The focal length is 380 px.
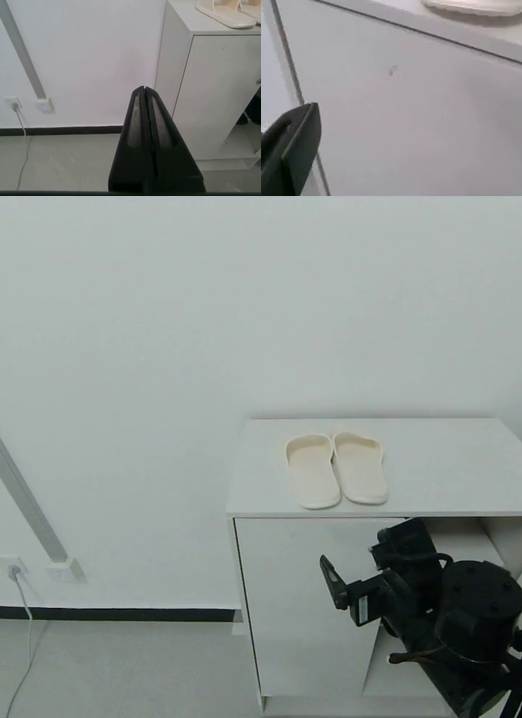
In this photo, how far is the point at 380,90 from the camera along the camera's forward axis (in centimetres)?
29.8

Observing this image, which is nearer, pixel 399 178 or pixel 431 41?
pixel 431 41

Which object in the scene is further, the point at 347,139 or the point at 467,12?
the point at 347,139

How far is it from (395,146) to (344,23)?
118mm

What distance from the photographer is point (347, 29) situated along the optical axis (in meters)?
0.27

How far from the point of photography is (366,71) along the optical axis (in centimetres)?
29.2

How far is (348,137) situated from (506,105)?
162mm

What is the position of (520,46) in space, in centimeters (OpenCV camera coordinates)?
(7.6, -3.0, 22.0)

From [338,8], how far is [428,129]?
110mm

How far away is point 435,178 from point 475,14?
0.16 m

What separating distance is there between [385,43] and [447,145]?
96 millimetres

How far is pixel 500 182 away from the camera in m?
0.30

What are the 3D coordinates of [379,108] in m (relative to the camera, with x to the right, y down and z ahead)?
(-0.009, 0.008, 0.311)

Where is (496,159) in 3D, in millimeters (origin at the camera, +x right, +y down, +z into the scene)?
(82, 47, 286)

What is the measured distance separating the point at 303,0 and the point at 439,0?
0.326 ft

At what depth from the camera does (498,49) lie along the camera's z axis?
0.750ft

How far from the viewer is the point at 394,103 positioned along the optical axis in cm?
30.0

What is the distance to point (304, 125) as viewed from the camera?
0.12m

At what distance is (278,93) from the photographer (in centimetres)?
95.2

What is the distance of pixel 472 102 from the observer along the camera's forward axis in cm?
26.2
